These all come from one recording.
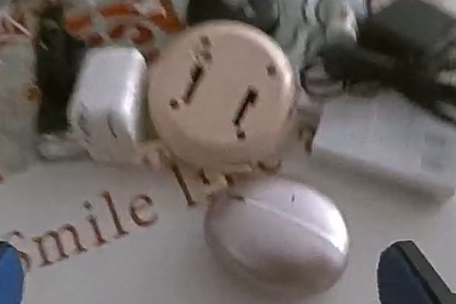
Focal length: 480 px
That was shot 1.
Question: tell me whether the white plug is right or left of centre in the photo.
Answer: left

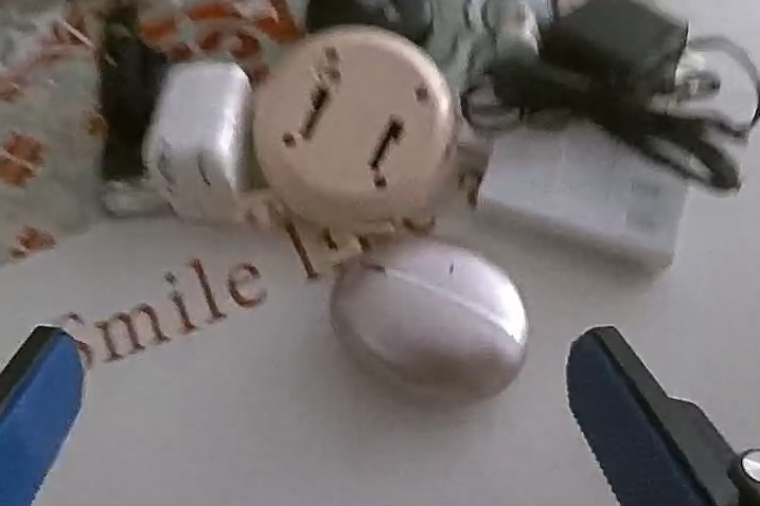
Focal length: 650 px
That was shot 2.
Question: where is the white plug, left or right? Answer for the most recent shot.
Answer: left

